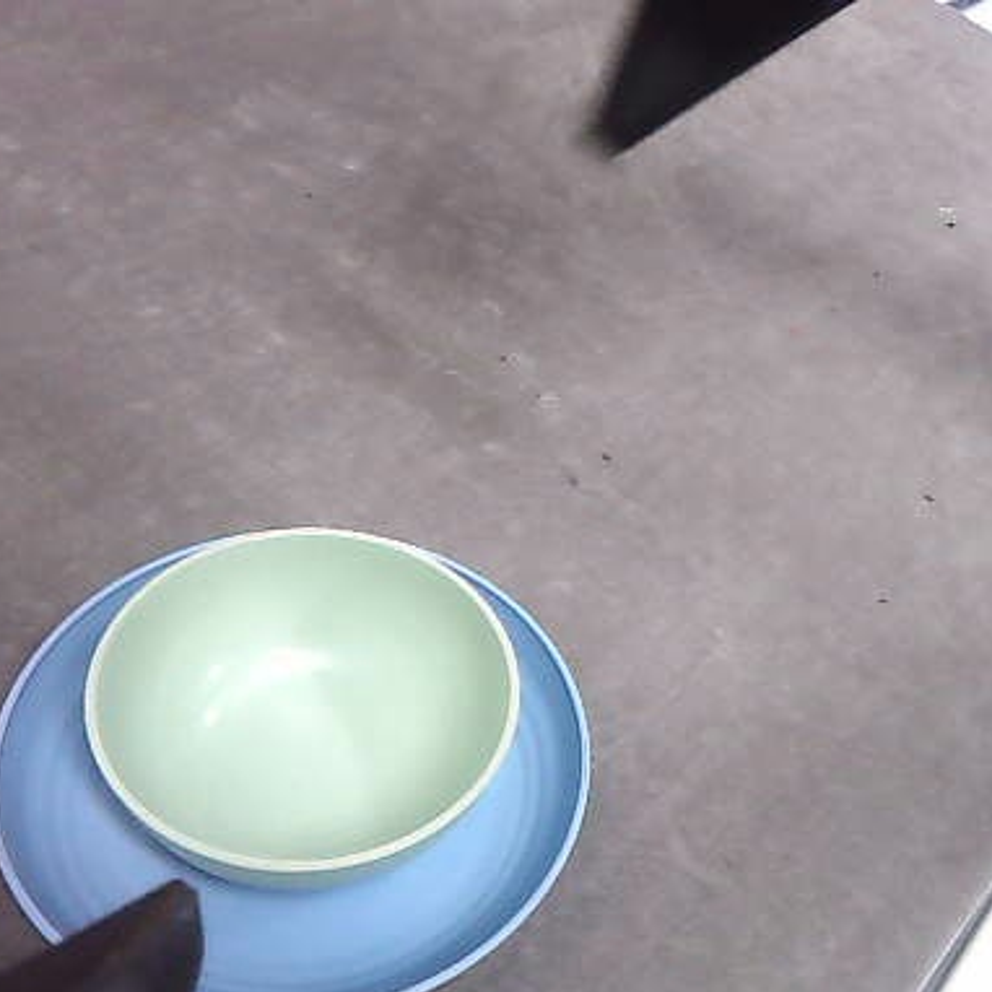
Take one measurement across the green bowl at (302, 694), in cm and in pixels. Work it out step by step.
Real size ≈ 14.2 cm
Edge pixels: (117, 793), (489, 607)
Size in the image = √((489 - 117)² + (793 - 607)²) = 416 px
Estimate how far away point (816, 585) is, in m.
0.545
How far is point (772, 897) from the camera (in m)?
0.442
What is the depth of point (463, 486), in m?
0.540
